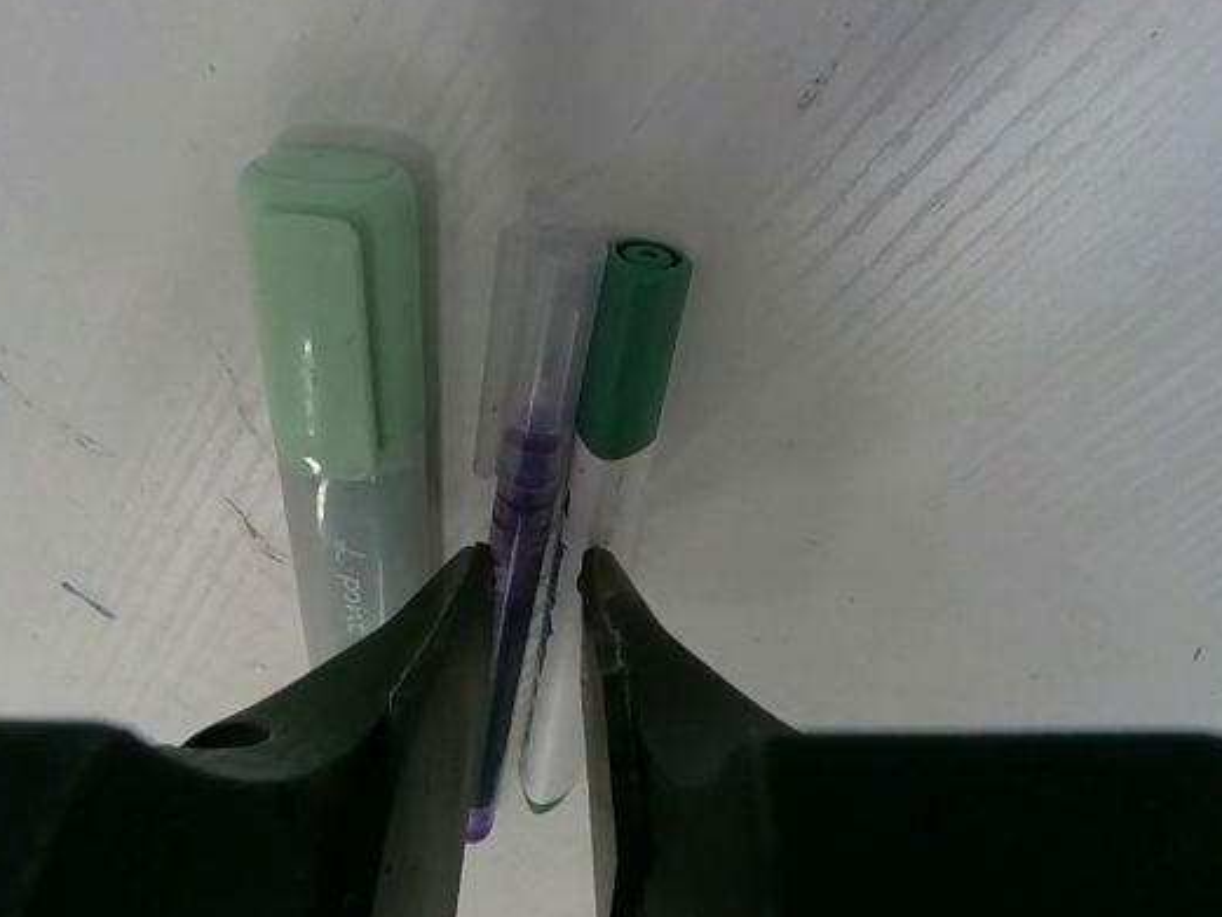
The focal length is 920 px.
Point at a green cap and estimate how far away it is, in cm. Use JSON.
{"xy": [648, 275], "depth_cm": 12.3}
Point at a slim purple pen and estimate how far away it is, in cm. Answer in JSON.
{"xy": [550, 270], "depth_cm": 12.8}
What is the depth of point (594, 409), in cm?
13.9
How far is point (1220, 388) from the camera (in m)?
0.132
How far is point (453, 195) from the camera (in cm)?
12.8
